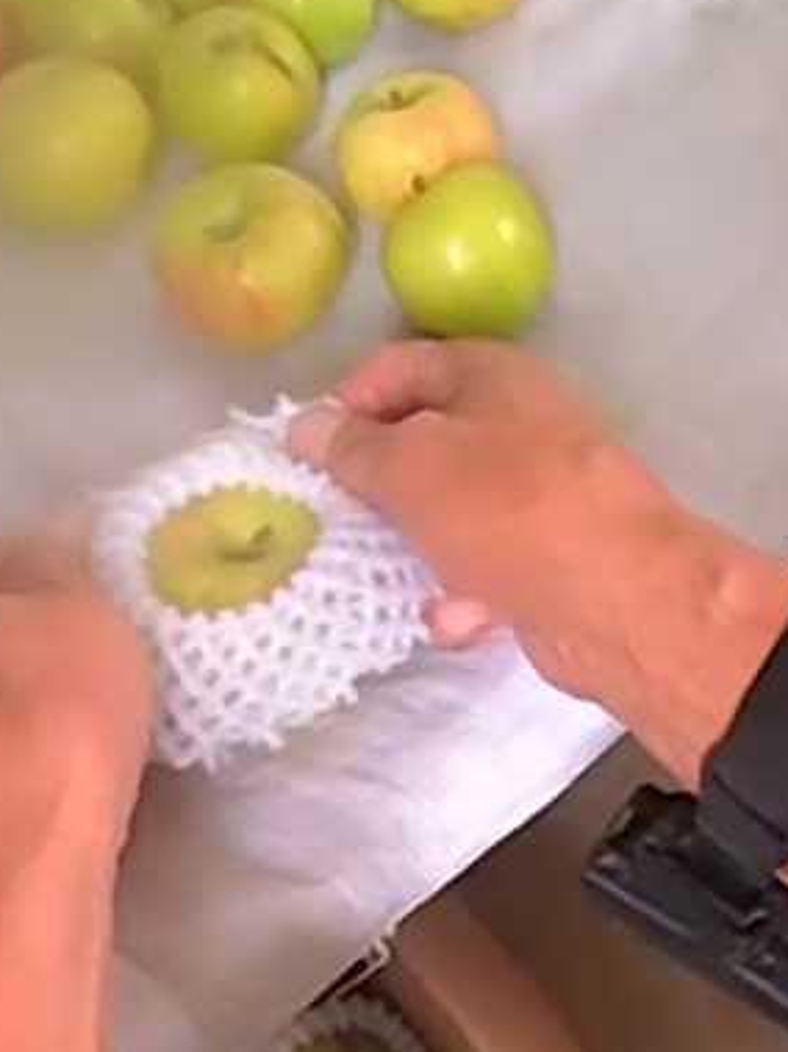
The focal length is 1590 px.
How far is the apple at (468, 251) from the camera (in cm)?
55.5
